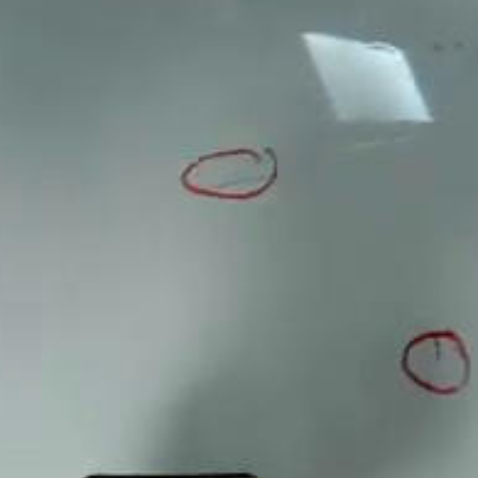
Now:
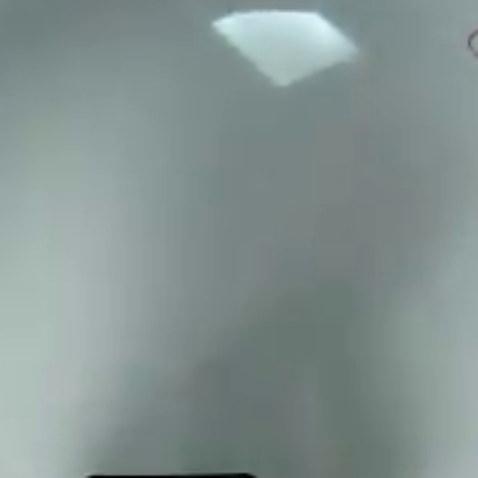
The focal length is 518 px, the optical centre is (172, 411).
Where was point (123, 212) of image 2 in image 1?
out of view
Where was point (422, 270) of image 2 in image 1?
out of view
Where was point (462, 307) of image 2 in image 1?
out of view
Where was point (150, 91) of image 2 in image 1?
out of view
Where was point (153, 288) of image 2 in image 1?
out of view
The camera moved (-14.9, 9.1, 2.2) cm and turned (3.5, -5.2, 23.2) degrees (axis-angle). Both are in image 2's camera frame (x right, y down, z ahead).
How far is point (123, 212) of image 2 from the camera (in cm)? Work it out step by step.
Match in image 1: out of view, so can't triangulate
Estimated depth ~ 16.0 cm
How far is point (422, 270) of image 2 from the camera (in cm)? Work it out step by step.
Match in image 1: out of view, so can't triangulate
Estimated depth ~ 15.7 cm
